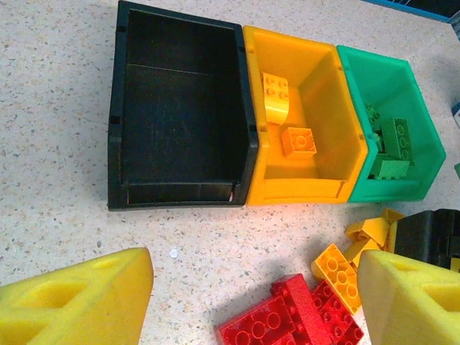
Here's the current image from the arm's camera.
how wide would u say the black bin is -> Best guess: 0.118 m.
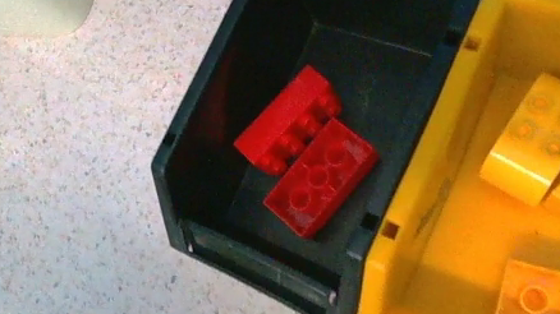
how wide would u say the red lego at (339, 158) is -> Best guess: 0.035 m.
